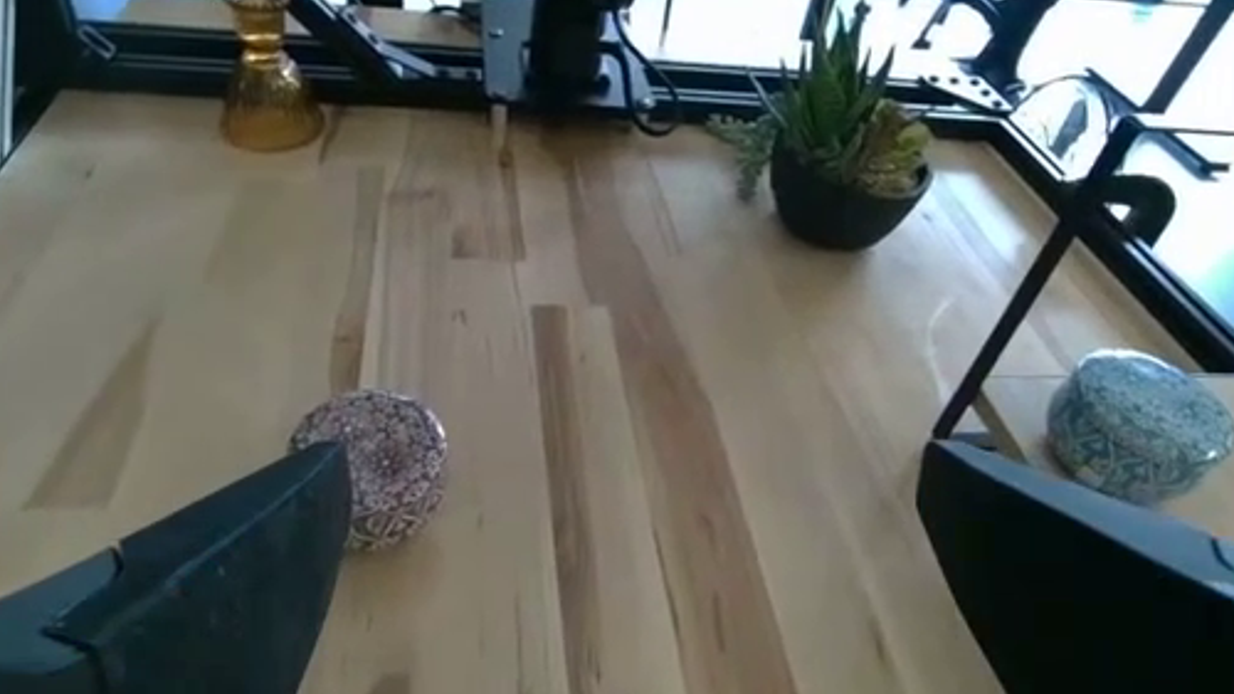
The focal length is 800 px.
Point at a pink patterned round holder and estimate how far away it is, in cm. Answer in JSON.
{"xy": [388, 430], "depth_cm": 32.4}
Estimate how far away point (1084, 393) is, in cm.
32.8
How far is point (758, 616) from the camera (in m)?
0.327
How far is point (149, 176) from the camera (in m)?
0.497
